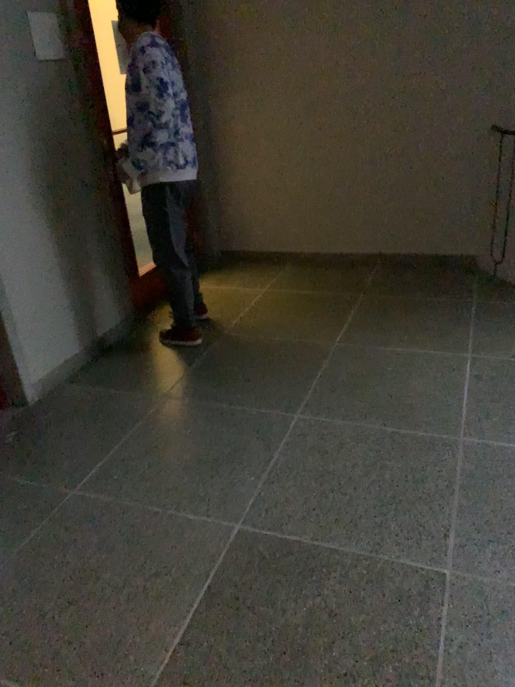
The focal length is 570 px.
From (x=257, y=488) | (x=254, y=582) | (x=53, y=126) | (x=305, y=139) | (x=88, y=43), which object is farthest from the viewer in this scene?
(x=305, y=139)

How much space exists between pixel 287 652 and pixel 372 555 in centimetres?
41

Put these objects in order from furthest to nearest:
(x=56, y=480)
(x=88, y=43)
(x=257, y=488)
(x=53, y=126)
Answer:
(x=88, y=43) > (x=53, y=126) > (x=56, y=480) > (x=257, y=488)

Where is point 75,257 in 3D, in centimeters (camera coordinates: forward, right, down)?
(305, -96, -42)

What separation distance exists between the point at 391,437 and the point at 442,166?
2.30 meters

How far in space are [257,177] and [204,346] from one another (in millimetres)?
1726

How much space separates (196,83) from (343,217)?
4.70 feet

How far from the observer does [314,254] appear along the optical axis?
14.6ft

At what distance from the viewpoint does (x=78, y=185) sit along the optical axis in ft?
9.97

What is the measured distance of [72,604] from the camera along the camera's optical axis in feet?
5.53

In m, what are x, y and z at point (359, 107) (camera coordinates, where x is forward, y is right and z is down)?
(3.87, 0.70, -1.54)

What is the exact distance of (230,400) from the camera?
8.75ft

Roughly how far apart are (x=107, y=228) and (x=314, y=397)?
160 cm

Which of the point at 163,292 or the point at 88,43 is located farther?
the point at 163,292

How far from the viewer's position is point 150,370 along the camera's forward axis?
9.88 feet

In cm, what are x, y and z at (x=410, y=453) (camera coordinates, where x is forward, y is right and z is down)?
(219, 59, 45)

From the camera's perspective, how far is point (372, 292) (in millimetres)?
3748

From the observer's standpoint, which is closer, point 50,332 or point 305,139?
point 50,332

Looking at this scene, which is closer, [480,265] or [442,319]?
[442,319]

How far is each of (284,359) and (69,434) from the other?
1.12 metres

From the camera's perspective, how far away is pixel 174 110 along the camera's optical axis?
9.30 ft

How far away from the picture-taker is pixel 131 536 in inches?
75.2

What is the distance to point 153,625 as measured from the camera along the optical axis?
5.24 feet
